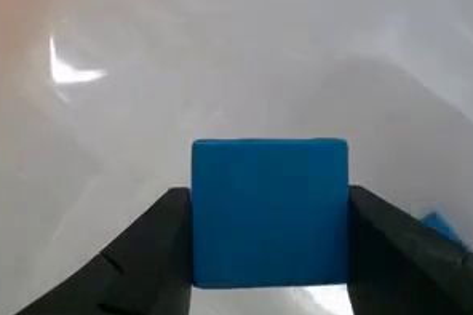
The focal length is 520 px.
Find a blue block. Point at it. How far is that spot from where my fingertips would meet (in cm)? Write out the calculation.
Where the fingertips would meet: pixel (277, 219), depth ≈ 10.9 cm
Blue block: pixel (269, 181), depth ≈ 9.9 cm
Forward = object depth - fingertip depth = 9.9 - 10.9 = -1.0 cm
Right of the fingertips ≈ -0.3 cm
Down from the fingertips ≈ -0.9 cm
Distance = √(forward² + right² + down²) = √((-1.0)² + (-0.3)² + (-0.9)²) = 1.4 cm
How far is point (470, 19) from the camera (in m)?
0.193
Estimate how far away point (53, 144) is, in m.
0.246
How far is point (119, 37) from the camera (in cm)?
24.0
